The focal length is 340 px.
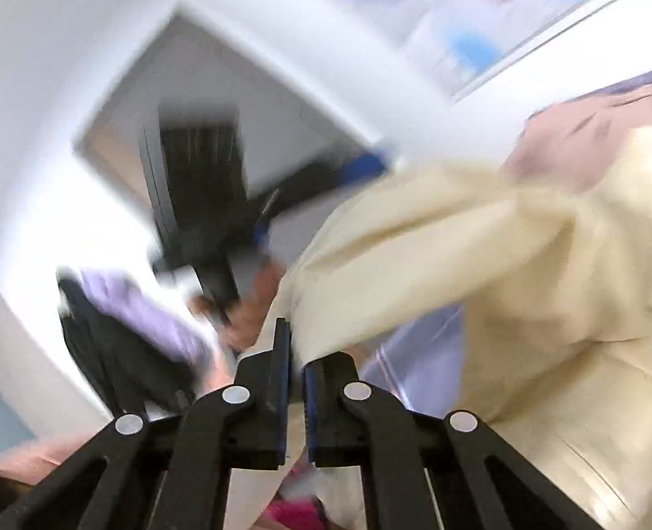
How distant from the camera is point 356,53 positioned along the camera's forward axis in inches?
29.16

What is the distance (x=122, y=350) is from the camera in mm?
1259

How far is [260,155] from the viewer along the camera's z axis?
130.7 centimetres

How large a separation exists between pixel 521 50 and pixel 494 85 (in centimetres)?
13.3

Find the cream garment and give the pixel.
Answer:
[541, 281]

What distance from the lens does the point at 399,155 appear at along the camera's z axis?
1239 millimetres

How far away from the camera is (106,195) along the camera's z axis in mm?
1346

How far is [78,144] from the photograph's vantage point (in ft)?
4.247

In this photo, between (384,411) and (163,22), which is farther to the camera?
(163,22)

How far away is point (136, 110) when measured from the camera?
1.275 m

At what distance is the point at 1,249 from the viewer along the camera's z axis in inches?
54.74

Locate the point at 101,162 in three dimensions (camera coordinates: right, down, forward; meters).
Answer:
(-1.047, -0.473, 1.316)

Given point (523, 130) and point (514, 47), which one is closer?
point (514, 47)

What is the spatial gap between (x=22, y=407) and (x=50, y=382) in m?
0.455

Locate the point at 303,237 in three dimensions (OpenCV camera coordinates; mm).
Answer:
(-85, -105, 1297)

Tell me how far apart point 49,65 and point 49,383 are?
1.812 metres

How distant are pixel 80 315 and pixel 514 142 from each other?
5.656 ft

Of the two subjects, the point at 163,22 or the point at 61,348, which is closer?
the point at 163,22
